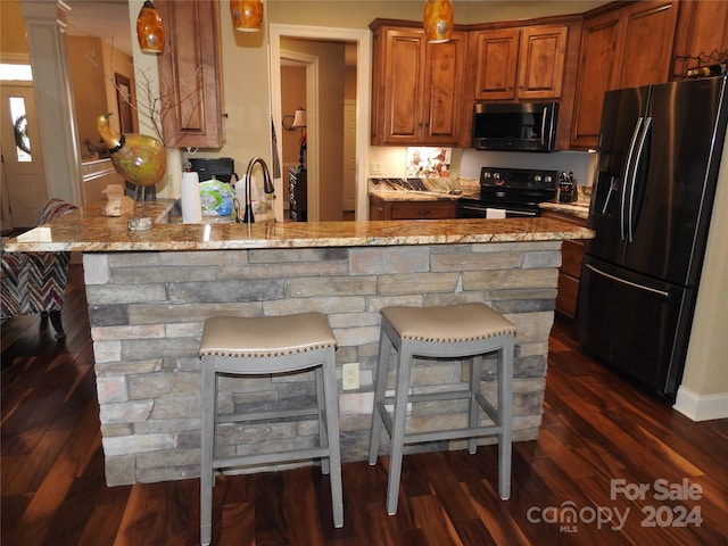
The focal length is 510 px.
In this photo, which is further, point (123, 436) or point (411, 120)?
point (411, 120)

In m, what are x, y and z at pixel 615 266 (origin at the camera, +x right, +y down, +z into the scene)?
(1.54, -0.04, 3.10)

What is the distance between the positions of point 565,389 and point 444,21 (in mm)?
2120

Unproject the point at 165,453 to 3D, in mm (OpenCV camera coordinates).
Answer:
(-801, 727, 2045)

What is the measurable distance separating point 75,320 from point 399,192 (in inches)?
116

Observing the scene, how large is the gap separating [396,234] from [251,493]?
118 cm

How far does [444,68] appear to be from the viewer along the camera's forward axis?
14.8 feet

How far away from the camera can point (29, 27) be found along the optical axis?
192 inches

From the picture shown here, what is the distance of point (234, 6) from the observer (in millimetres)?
2074

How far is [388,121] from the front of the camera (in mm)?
4555

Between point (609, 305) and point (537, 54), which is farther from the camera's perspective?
point (537, 54)

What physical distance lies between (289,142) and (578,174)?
633 centimetres

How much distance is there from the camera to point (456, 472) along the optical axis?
2.18m

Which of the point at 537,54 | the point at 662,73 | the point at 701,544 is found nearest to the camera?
the point at 701,544

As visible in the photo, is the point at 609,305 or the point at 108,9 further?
the point at 108,9

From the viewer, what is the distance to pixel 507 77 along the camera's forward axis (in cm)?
438

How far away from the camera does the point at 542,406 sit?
241cm

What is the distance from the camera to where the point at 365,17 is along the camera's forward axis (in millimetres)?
4555

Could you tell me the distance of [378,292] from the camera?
2.10 meters

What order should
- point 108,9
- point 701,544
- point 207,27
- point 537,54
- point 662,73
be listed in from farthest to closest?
point 108,9
point 537,54
point 662,73
point 207,27
point 701,544

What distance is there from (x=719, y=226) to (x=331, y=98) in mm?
5138

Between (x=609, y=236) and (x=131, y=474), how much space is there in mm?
2889

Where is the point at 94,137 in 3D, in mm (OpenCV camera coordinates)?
(-4353, -2200, 8203)
